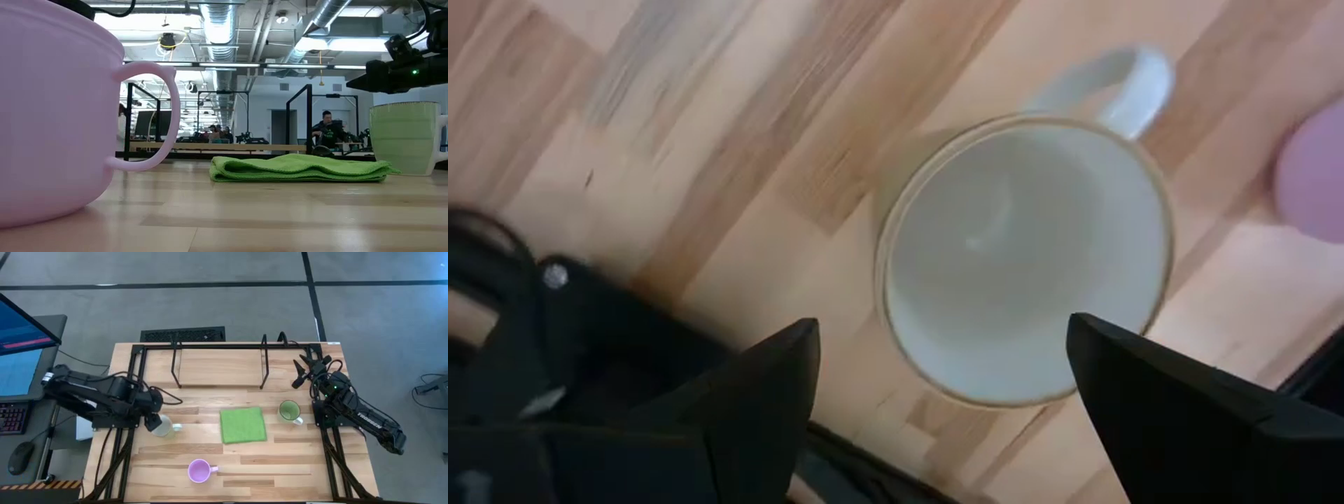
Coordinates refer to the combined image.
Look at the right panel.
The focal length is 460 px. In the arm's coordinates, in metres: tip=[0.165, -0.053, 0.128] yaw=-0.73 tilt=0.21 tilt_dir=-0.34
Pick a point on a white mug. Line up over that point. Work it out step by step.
White mug: at (1029, 259)
Where the gripper would land: (869, 221)
Gap right in the picture ≈ 0.091 m
Gap up in the picture ≈ -0.023 m
Picture right, in the arm's axes = (cos(yaw), sin(yaw)) = (cos(-0.73), sin(-0.73)) = (0.745, -0.667)
Picture up, in the arm's axes = (-sin(yaw), cos(yaw)) = (0.667, 0.745)
Move = gap right × picture right + gap up × picture up = 0.091 × (0.745, -0.667) + (-0.023) × (0.667, 0.745) = (0.052, -0.078) m
New position = tip + move = (0.165, -0.053) + (0.052, -0.078) = (0.217, -0.131) m
Length of the move = √(0.052² + (-0.078)²) = 0.094 m
Lined up before the move (within 0.02 m)? 0.094 ≥ 0.02, so no
